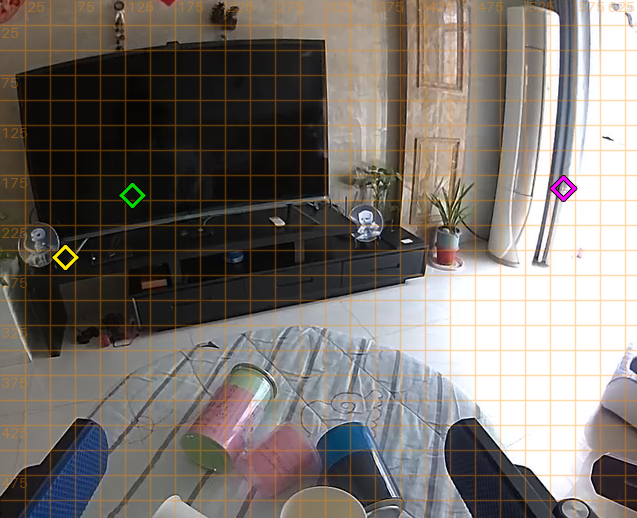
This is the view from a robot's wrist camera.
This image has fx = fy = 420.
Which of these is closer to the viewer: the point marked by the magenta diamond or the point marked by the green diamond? The point marked by the green diamond
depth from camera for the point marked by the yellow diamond Around 1.63 metres
